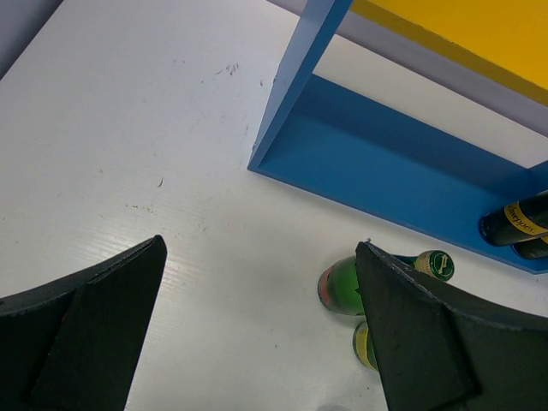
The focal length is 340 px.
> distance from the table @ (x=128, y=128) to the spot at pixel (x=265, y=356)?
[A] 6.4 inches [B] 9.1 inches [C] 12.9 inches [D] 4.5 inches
[C] 12.9 inches
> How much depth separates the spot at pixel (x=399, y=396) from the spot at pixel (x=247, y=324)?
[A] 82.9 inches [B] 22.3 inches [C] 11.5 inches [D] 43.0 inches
[C] 11.5 inches
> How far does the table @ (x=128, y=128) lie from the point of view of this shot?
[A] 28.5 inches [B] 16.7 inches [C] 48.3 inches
[B] 16.7 inches
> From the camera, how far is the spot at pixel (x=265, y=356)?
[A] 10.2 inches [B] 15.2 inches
[B] 15.2 inches
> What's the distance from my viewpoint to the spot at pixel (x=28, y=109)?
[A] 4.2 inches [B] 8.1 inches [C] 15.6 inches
[C] 15.6 inches
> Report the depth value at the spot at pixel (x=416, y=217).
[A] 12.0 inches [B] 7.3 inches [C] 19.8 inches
[C] 19.8 inches
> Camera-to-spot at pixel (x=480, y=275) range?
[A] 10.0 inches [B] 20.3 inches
[B] 20.3 inches
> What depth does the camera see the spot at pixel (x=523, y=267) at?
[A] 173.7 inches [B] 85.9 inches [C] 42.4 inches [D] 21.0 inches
[D] 21.0 inches
